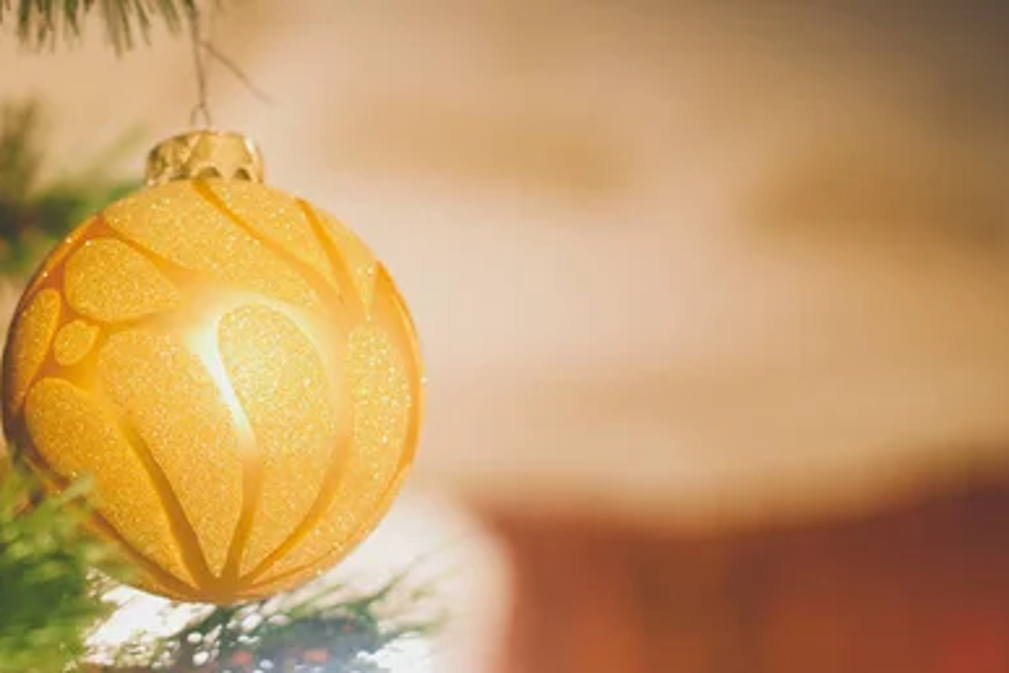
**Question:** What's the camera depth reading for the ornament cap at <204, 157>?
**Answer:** roughly 0.298 m

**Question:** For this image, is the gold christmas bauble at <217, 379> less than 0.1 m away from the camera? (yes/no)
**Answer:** no

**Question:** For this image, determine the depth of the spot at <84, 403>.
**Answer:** roughly 0.266 m

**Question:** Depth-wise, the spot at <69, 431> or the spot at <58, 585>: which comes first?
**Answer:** the spot at <58, 585>

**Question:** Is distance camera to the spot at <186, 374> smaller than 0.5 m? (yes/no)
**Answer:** yes

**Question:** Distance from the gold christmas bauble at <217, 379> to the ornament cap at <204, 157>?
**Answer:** roughly 0.055 m

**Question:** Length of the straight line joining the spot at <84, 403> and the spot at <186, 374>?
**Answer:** roughly 0.017 m

